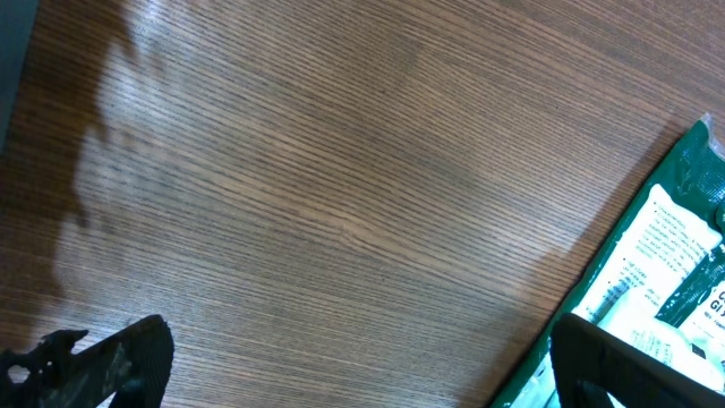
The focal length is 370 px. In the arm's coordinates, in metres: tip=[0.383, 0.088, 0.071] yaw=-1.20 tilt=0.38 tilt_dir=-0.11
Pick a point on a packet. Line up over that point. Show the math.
Packet: pixel (665, 237)
Spot straight below the gripper: (330, 254)
Offset right in the picture ≈ 0.182 m
Offset up in the picture ≈ 0.005 m
Picture right, in the arm's axes = (cos(yaw), sin(yaw)) = (cos(-1.20), sin(-1.20)) = (0.362, -0.932)
Picture up, in the arm's axes = (-sin(yaw), cos(yaw)) = (0.932, 0.362)
Move = offset right × picture right + offset up × picture up = 0.182 × (0.362, -0.932) + 0.005 × (0.932, 0.362) = (0.071, -0.168) m
Target = tip + move = (0.383, 0.088) + (0.071, -0.168) = (0.454, -0.080) m
Length of the move = √(0.071² + (-0.168)²) = 0.182 m
Lined up to begin with (within 0.02 m)? 0.182 ≥ 0.02, so no
